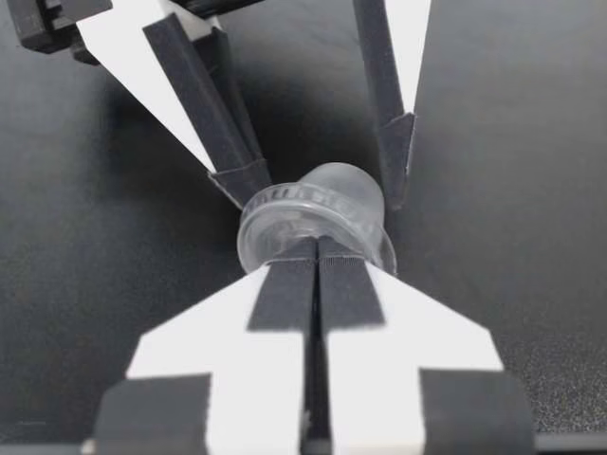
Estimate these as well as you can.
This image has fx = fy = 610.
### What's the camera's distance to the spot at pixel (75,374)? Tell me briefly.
6.5 inches from the camera.

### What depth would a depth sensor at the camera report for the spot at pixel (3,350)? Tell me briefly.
Depth: 6.5 inches.

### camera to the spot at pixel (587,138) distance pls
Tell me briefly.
Somewhere near 8.4 inches.

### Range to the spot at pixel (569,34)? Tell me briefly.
Roughly 9.3 inches.

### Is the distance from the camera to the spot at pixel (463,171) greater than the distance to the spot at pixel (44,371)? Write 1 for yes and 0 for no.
1

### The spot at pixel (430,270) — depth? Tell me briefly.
Depth: 7.3 inches.

